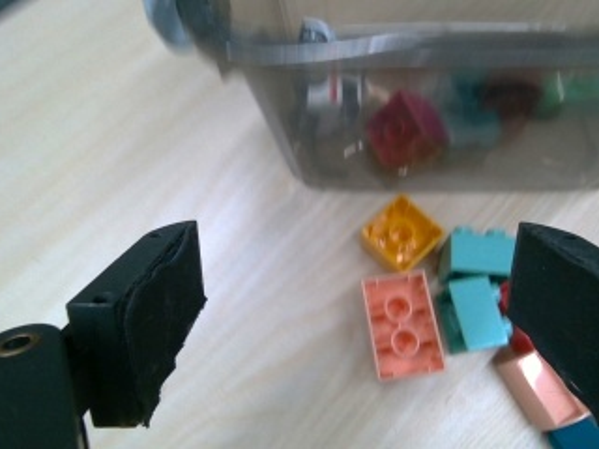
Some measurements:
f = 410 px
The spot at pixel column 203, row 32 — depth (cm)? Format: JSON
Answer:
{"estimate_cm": 12.7}
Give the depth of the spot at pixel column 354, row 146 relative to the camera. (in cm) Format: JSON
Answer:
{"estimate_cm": 18.5}
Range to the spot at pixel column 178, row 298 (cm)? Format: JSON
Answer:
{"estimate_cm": 8.6}
